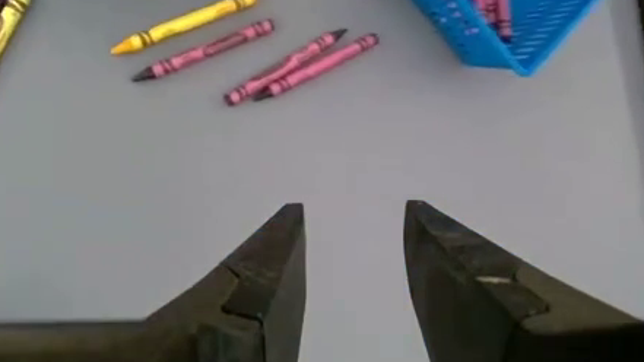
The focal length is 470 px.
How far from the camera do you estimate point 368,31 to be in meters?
0.317

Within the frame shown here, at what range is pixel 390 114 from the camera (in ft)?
1.061

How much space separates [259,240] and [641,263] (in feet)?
1.337

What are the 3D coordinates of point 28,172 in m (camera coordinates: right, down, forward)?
(-0.166, -0.005, 0.261)

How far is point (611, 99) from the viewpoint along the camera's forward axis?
0.377 metres

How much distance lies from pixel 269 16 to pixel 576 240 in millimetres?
282

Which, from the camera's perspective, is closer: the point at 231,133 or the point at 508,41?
the point at 231,133

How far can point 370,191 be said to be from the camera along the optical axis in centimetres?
32.1

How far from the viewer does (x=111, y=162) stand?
0.898 feet

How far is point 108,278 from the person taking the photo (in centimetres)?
27.6

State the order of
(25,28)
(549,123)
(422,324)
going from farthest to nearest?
1. (549,123)
2. (25,28)
3. (422,324)

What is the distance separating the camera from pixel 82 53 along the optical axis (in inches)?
10.50

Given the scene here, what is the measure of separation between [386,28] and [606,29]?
190 mm

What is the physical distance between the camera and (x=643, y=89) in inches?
15.19

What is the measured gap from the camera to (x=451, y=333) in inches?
3.24

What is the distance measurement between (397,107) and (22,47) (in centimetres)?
23.3

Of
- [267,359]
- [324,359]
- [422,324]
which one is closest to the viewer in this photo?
[267,359]

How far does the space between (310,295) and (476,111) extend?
0.174 metres

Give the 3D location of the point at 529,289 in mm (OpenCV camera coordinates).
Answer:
(30, 15, 70)

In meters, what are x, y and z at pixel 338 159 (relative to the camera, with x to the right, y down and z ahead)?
(0.010, -0.014, 0.314)

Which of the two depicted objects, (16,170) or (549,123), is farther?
(549,123)

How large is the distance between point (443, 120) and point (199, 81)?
16.9 cm

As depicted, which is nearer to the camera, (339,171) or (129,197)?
(129,197)
